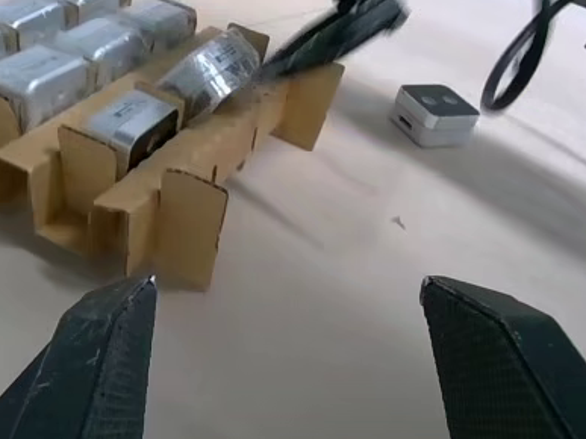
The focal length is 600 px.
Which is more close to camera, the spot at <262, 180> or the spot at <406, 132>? The spot at <262, 180>.
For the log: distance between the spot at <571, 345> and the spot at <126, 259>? Approximately 167 millimeters.
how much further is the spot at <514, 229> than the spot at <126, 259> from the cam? Approximately 113 millimeters.
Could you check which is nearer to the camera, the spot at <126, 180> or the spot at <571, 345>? The spot at <571, 345>.
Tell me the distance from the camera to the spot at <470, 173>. Approximately 363 millimeters.
